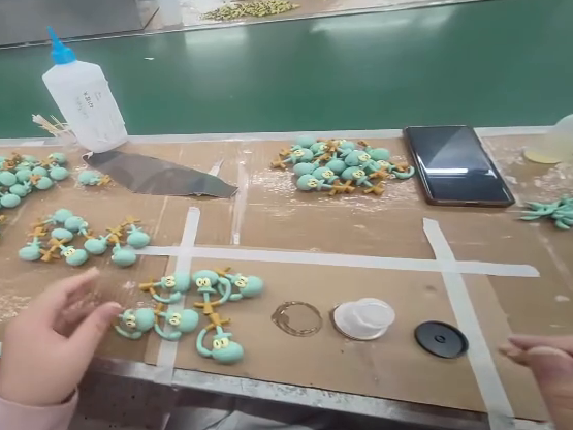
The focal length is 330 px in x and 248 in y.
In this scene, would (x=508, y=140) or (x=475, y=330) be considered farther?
(x=508, y=140)

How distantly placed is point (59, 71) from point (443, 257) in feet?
1.675

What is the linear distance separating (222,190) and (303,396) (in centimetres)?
28.6

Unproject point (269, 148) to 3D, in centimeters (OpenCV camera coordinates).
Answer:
(-2.5, -12.6, 48.3)

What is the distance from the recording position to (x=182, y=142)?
0.485 metres

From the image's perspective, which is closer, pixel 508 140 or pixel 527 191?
pixel 527 191

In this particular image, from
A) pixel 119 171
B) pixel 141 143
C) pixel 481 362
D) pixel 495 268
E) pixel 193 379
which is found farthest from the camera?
pixel 141 143

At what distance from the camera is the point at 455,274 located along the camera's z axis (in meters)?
0.366

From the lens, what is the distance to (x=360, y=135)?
50.8cm

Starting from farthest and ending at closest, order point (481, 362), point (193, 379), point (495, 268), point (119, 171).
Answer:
1. point (119, 171)
2. point (495, 268)
3. point (481, 362)
4. point (193, 379)

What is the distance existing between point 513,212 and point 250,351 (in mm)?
334

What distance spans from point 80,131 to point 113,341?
368 millimetres

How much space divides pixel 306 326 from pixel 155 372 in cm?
14.2

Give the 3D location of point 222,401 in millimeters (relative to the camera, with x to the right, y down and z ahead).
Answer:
(-66, 262, 342)

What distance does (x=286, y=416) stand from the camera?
0.356 metres

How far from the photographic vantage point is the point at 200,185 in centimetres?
41.7

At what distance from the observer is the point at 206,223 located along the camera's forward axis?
38.2 cm

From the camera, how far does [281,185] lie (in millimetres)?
433

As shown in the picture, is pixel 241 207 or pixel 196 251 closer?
pixel 196 251

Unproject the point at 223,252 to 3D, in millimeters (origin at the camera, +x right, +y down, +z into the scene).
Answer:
(-66, 53, 350)

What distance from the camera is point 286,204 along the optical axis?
41.2cm

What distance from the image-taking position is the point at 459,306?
1.125 feet

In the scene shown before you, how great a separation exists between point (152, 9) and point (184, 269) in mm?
1099
